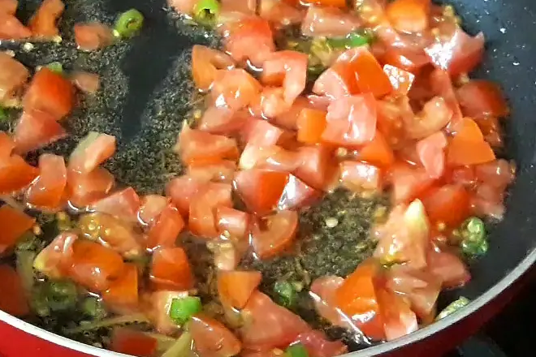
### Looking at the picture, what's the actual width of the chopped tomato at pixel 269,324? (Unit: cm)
2.0 centimetres.

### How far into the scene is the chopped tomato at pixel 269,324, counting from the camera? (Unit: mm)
352 millimetres.

